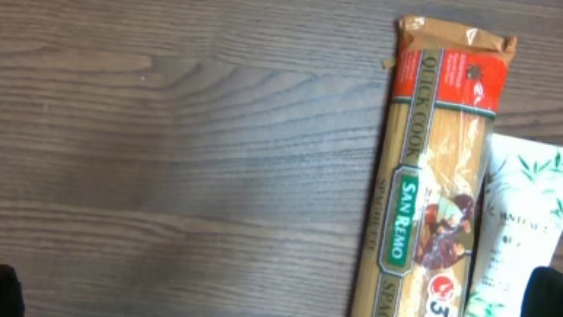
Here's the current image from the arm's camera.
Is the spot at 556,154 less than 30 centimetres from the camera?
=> Nope
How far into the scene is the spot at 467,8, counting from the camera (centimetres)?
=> I'd estimate 40.3 centimetres.
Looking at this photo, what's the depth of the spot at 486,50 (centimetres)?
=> I'd say 36.5 centimetres.
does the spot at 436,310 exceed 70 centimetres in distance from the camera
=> Nope
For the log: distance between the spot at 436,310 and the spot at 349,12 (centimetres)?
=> Just about 24.0 centimetres.
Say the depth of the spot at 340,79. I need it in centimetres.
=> I'd estimate 39.0 centimetres.
